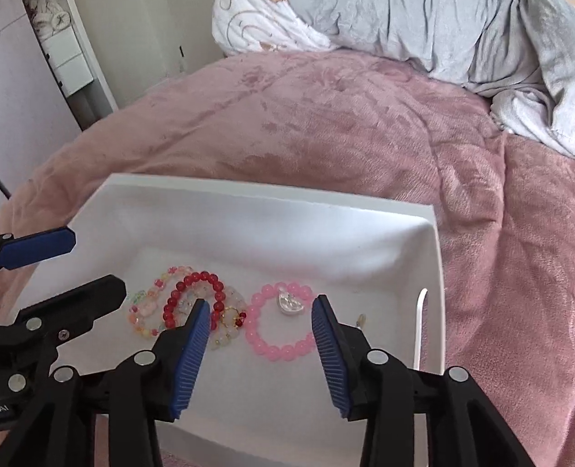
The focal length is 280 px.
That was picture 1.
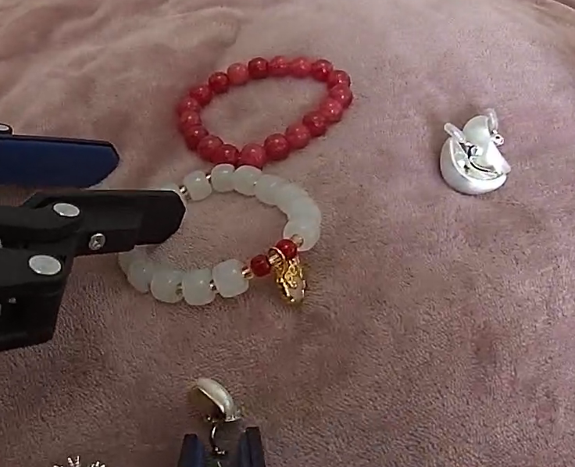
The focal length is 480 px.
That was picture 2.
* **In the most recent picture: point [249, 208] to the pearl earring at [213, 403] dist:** 7.0 cm
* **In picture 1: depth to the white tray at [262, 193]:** 19.9 cm
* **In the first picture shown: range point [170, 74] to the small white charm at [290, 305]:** 256.3 cm
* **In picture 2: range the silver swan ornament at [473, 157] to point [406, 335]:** 7.9 cm
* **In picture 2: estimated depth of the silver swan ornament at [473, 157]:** 16.9 cm
